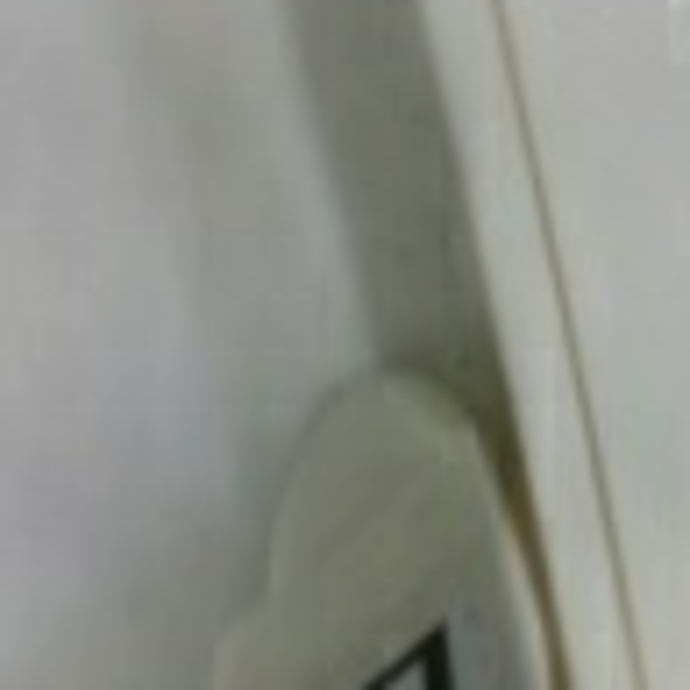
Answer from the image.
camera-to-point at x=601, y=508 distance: 123 mm
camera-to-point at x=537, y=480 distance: 123 mm
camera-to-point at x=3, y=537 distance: 151 mm
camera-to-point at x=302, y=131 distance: 144 mm
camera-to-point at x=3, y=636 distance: 152 mm
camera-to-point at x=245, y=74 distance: 143 mm
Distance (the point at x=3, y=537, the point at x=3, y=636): 8 mm
